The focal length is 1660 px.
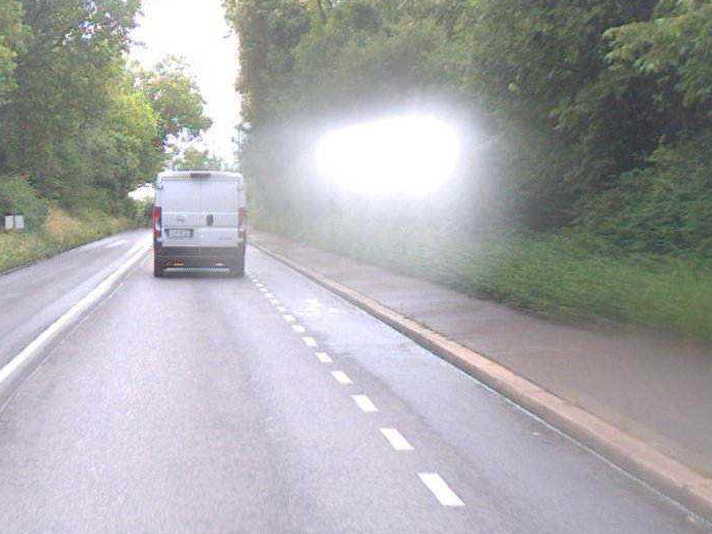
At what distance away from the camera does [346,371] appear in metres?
15.3

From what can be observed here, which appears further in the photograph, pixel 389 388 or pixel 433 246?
pixel 433 246

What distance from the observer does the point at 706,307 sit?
14631 millimetres

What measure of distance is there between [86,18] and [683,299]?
63.9 metres

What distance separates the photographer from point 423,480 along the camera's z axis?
9384 millimetres

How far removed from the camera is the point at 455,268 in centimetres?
2625

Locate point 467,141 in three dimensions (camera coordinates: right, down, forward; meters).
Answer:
(2.04, -2.21, 30.56)

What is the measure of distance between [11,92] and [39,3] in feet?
13.3

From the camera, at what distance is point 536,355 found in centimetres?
1497

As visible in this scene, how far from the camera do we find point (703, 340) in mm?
14409

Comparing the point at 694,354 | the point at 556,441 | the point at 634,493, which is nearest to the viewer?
the point at 634,493

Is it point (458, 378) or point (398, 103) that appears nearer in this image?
point (458, 378)

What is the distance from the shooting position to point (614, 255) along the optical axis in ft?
64.9

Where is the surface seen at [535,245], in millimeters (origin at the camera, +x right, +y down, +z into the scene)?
(2498, -288, 23369)

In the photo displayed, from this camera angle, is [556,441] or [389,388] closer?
[556,441]

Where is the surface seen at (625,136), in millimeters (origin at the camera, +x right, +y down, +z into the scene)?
(3763, -1750, 23497)

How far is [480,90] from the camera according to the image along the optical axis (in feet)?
80.4

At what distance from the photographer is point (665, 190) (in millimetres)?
18840

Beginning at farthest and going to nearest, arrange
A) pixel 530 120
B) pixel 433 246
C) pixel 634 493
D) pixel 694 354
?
1. pixel 433 246
2. pixel 530 120
3. pixel 694 354
4. pixel 634 493

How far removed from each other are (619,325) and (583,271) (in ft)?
5.47

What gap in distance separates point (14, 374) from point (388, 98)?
19163mm

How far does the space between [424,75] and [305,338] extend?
50.7 feet

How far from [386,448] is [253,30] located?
60219 mm
